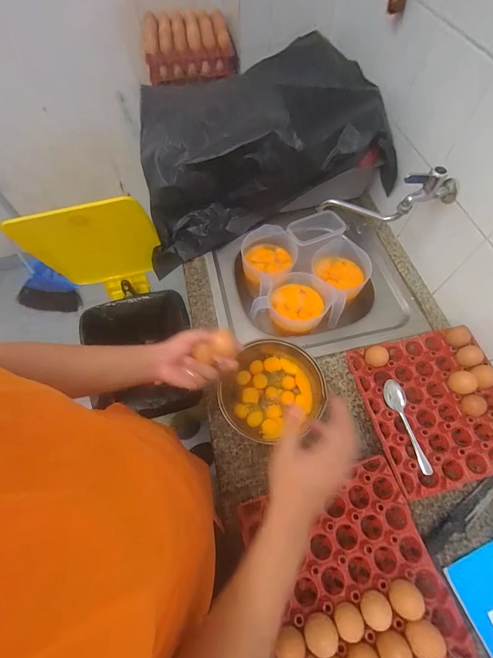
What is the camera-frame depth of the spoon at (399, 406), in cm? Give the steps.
Edge pixels: (388, 379), (424, 475)
Actual size across the view ≈ 19.4 cm
Apparent size = √((424 - 388)² + (475 - 379)²) = 103 px
Focal length ≈ 300 px
Depth = focal length · actual size / apparent size = 300 · 19.4 / 103 = 56.5 cm
